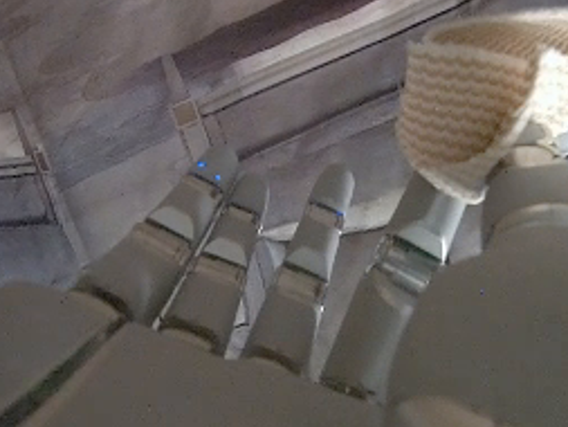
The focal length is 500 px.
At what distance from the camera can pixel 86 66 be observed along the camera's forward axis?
55.2 cm

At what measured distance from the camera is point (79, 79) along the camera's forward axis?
55.5cm

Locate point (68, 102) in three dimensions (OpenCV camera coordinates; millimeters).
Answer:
(-234, -111, 560)

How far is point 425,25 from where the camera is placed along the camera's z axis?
51.1 centimetres

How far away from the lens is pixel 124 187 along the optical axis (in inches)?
21.87

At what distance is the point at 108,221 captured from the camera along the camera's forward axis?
565 millimetres

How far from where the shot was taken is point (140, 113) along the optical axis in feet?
1.792

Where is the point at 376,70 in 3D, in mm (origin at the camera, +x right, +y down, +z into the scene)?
(96, -134, 519)

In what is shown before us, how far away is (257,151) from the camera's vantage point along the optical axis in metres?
0.532

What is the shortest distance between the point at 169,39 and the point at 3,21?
0.190 m

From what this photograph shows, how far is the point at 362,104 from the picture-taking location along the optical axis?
0.522 meters

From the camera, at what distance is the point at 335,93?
524 millimetres

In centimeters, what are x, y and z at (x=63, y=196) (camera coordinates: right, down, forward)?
(-24.8, -1.6, 57.6)
